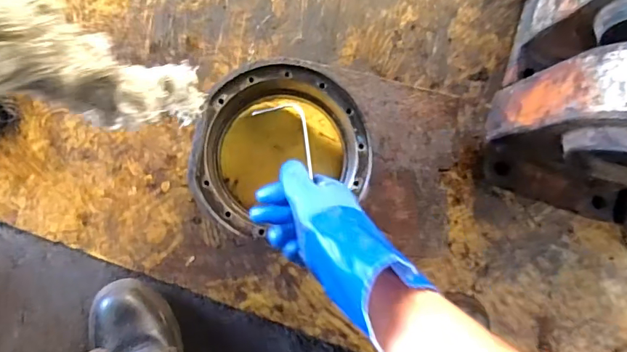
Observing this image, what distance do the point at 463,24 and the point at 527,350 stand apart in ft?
1.621

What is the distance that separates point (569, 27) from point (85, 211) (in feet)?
2.255

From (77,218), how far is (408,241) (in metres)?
0.436

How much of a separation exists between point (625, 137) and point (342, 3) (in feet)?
1.326

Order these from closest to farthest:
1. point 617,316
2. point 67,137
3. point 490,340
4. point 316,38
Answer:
point 490,340
point 67,137
point 316,38
point 617,316

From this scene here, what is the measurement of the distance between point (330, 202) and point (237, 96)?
7.72 inches

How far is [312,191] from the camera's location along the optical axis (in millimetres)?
471

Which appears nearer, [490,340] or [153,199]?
[490,340]

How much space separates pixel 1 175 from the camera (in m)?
0.610

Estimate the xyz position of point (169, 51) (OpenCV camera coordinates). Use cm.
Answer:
(-20.7, -17.9, 64.8)

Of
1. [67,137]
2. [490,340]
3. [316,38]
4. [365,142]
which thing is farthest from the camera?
[316,38]

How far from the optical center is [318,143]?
0.680 metres

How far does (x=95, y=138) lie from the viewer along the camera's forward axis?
2.072 ft

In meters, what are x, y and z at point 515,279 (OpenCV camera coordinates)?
(0.298, 0.151, 0.743)

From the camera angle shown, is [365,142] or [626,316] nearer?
[365,142]

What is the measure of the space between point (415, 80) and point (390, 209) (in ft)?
0.827

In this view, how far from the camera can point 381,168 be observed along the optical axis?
1.853 feet

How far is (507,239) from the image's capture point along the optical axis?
2.411ft

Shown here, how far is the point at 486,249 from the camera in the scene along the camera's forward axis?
0.730 m

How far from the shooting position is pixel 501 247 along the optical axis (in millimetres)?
732

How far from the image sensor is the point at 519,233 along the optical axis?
29.18 inches

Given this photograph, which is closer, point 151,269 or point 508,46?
point 151,269

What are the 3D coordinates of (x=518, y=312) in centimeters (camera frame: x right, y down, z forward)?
(29.8, 19.7, 73.7)
